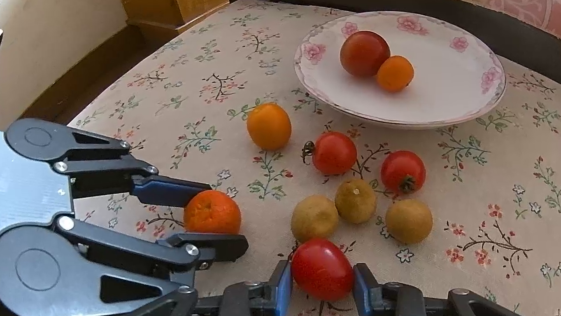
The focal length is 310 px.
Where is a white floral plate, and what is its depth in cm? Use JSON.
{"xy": [458, 82], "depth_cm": 24.0}
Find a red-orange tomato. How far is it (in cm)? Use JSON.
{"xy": [364, 50], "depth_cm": 22.9}
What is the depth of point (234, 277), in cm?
17.5
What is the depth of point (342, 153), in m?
0.19
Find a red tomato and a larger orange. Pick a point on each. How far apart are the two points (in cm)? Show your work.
Red tomato: at (321, 270), depth ≈ 13.5 cm
Larger orange: at (211, 212), depth ≈ 16.8 cm
Offset in the image plane ≈ 6.7 cm
Depth offset = 16.8 - 13.5 = 3.3 cm
Distance = sqrt(offset in the image plane^2 + depth offset^2) = sqrt(6.7^2 + 3.3^2) = 7.5 cm
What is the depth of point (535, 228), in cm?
16.7
